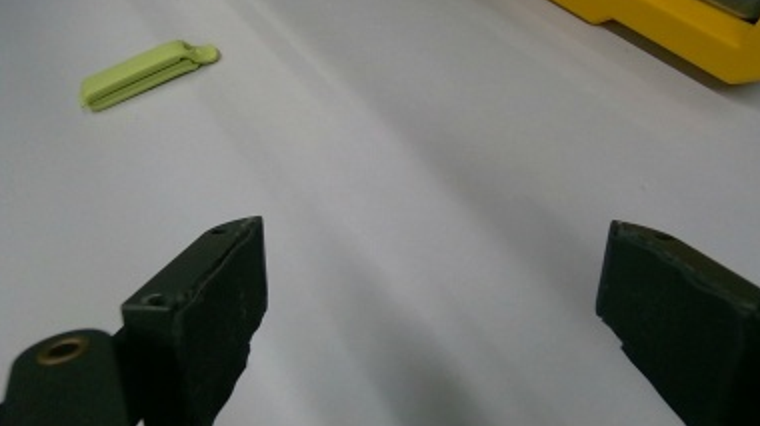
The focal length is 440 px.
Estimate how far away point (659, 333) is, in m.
0.078
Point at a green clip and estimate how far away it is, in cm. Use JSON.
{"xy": [177, 59], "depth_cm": 21.1}
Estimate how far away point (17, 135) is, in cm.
21.0
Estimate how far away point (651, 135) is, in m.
0.178
